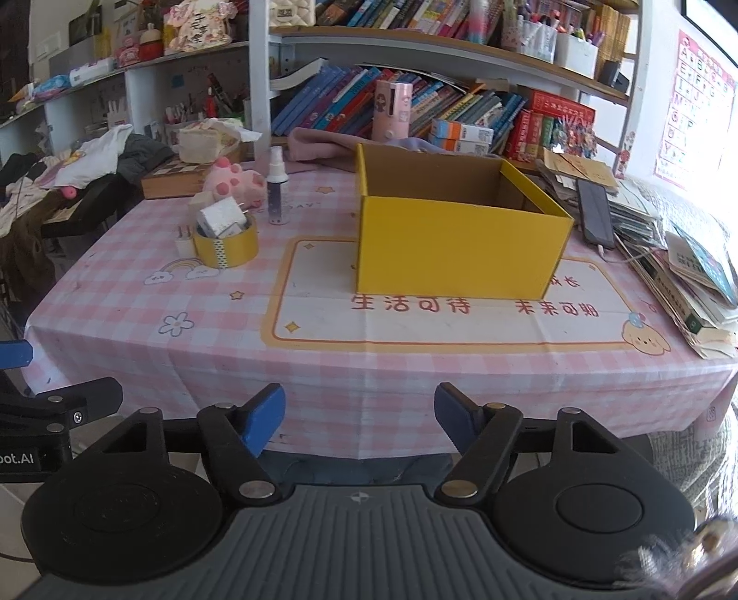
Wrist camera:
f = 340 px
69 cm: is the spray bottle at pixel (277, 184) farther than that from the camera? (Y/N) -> N
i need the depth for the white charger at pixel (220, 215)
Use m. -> Measured from the camera, the white charger at pixel (220, 215) is 0.406 m away.
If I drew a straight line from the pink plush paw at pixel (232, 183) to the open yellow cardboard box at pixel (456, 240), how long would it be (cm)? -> The pink plush paw at pixel (232, 183) and the open yellow cardboard box at pixel (456, 240) are 36.2 cm apart.
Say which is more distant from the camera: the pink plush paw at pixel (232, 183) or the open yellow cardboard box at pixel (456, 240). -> For the pink plush paw at pixel (232, 183) versus the open yellow cardboard box at pixel (456, 240), the deeper object is the pink plush paw.
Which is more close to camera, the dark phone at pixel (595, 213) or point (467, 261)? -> In this photo, of the dark phone at pixel (595, 213) and point (467, 261), the one closer to the camera is point (467, 261).
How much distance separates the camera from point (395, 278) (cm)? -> The distance from the camera to point (395, 278) is 37.8 cm.
